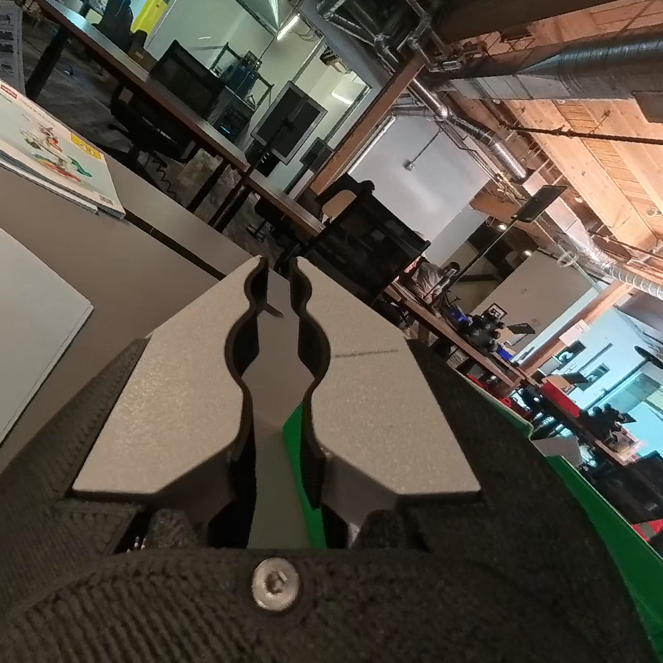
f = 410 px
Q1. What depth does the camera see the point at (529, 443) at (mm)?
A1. 79 millimeters

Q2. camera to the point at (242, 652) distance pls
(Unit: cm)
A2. 4.7 centimeters

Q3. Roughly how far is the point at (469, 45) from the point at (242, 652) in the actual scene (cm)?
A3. 524.3 centimeters

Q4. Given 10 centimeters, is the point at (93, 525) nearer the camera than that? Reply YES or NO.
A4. YES

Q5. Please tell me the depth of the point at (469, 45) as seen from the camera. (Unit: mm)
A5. 4159 millimeters

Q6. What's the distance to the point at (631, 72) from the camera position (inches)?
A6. 105.6 inches

